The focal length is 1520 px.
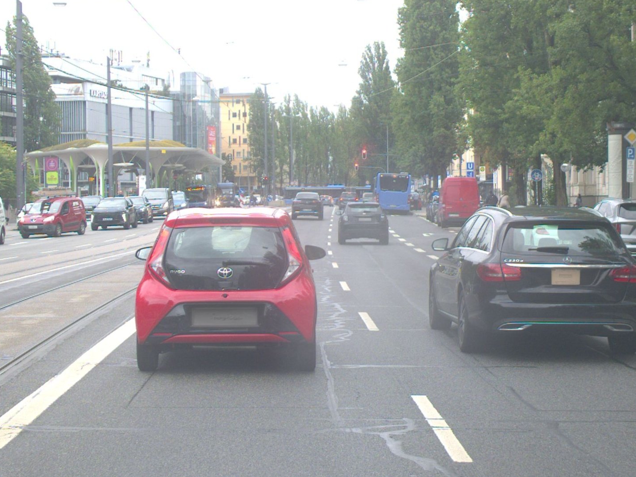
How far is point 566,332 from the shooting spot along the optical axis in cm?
1388

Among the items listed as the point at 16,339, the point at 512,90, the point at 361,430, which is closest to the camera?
the point at 361,430

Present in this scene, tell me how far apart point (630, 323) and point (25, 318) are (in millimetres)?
8785

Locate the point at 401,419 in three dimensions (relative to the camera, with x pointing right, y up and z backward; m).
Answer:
(0.59, -1.29, -10.91)

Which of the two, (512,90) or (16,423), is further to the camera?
(512,90)

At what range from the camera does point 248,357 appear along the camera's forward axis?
43.0ft

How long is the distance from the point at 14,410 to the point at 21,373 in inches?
94.0

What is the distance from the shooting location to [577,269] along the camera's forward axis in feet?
46.0

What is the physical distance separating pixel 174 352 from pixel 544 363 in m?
3.69

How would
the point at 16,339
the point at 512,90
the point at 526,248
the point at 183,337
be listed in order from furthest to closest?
the point at 512,90 → the point at 16,339 → the point at 526,248 → the point at 183,337

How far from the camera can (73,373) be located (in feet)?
43.9

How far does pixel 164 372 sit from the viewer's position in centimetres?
1306

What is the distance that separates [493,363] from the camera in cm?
1454

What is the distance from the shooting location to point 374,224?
175 ft

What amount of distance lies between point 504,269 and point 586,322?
92 centimetres

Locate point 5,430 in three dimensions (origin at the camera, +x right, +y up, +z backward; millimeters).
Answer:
(-2079, -1267, -10101)

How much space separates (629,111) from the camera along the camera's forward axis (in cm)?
5614

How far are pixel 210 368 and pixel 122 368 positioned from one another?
2.59 feet

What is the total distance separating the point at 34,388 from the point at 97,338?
436cm

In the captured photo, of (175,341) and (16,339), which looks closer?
(175,341)

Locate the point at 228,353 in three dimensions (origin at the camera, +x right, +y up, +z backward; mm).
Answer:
(-768, -976, -13069)

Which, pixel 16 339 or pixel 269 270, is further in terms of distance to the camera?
pixel 16 339

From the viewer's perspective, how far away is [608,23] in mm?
55783
